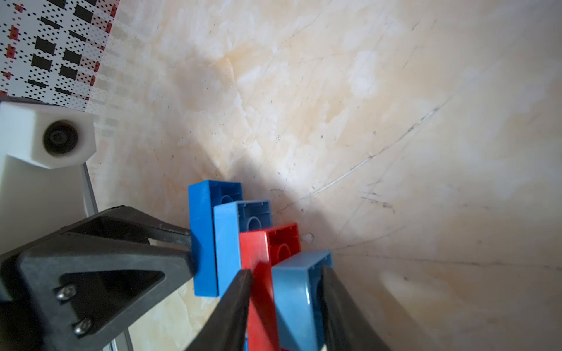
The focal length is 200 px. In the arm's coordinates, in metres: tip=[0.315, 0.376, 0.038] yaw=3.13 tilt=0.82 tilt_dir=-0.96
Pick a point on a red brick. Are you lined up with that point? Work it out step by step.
Red brick: pixel (258, 252)
Where the gripper would land if lowered straight down: (284, 284)
Error right in the picture ≈ -0.010 m
Error up in the picture ≈ 0.015 m
Picture right, in the arm's axes = (cos(yaw), sin(yaw)) = (cos(3.13), sin(3.13)) = (-1.000, 0.012)
Picture up, in the arm's axes = (-sin(yaw), cos(yaw)) = (-0.012, -1.000)
Move = error right × picture right + error up × picture up = -0.010 × (-1.000, 0.012) + 0.015 × (-0.012, -1.000) = (0.010, -0.015) m
Goal = tip + move = (0.315, 0.376) + (0.010, -0.015) = (0.325, 0.361) m
Length of the move = √(0.010² + (-0.015)²) = 0.018 m
Lined up (within 0.02 m)? 0.018 < 0.02, so yes
